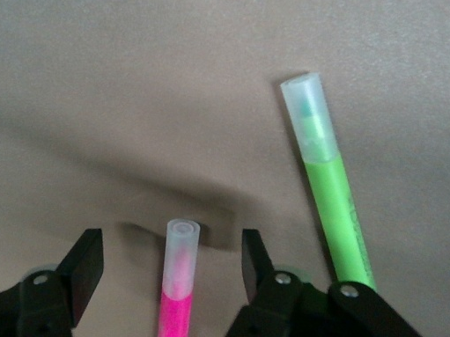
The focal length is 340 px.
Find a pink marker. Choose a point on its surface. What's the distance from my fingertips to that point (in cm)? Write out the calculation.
Where the fingertips would meet: pixel (172, 258), depth ≈ 16.4 cm
Pink marker: pixel (178, 284), depth ≈ 16.5 cm
Forward = object depth - fingertip depth = 16.5 - 16.4 = 0.1 cm
Right of the fingertips ≈ 0.3 cm
Down from the fingertips ≈ 1.3 cm
Total distance = √(forward² + right² + down²) = √(0.1² + 0.3² + 1.3²) = 1.3 cm
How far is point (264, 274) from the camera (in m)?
0.119
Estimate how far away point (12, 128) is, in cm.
16.0
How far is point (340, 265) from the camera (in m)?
0.157
